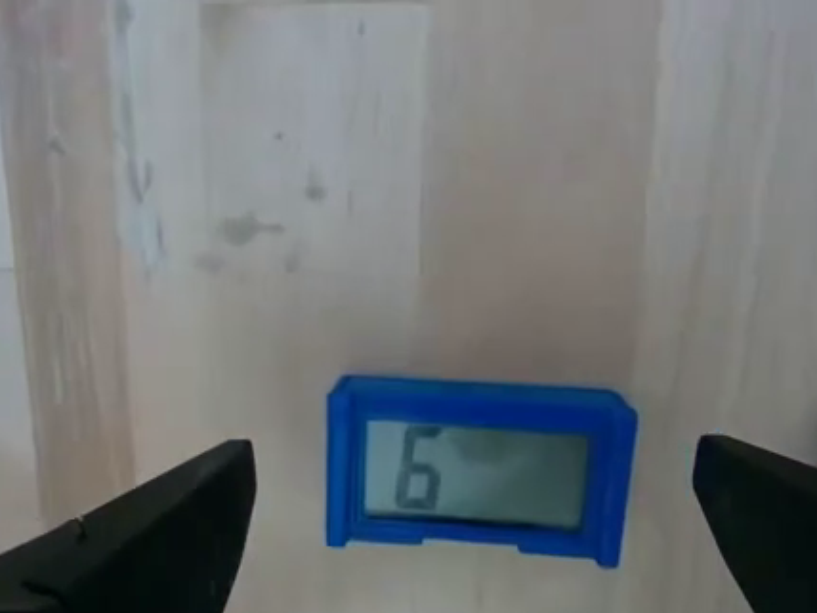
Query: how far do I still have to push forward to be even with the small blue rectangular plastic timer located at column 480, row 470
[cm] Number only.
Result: 1.7
